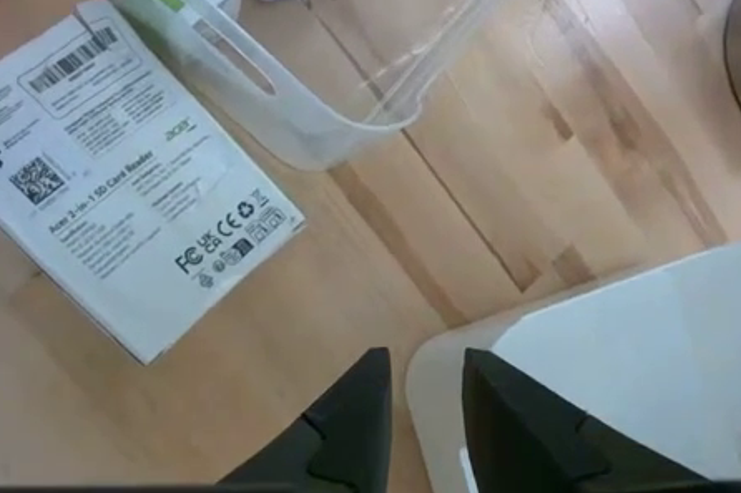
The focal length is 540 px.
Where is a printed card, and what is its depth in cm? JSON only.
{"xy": [108, 173], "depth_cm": 19.9}
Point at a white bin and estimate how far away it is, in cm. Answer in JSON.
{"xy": [655, 405], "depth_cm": 28.8}
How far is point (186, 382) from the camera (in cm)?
21.8
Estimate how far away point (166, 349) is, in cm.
20.3
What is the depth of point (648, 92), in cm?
32.6
